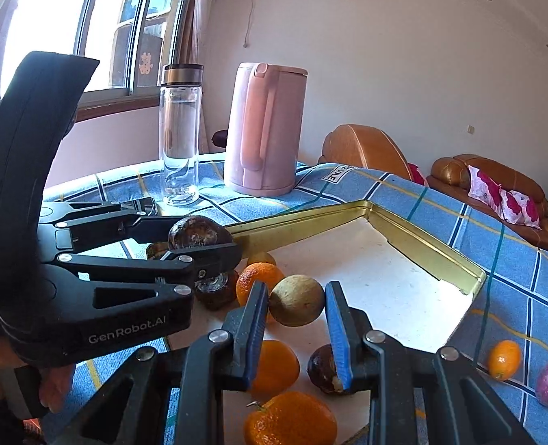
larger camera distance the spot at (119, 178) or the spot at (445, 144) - the spot at (445, 144)
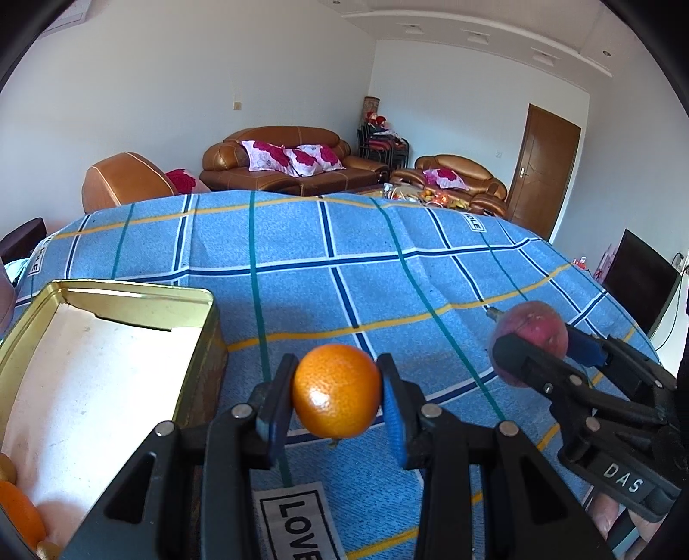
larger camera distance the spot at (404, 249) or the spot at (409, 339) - the spot at (404, 249)
